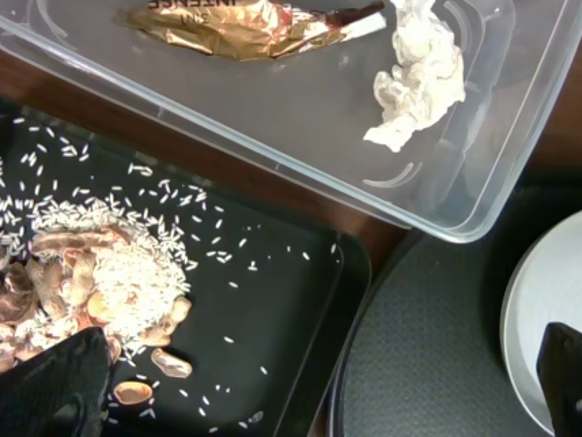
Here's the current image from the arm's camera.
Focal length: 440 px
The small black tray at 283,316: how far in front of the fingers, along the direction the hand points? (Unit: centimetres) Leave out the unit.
17.1

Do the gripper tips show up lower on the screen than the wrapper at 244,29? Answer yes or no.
Yes.

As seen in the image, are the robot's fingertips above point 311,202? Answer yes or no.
No.

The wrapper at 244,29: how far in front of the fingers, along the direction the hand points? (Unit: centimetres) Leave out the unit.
22.5

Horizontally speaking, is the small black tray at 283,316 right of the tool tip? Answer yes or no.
No.

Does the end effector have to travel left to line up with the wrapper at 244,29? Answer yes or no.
Yes.

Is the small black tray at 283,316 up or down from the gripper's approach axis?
down

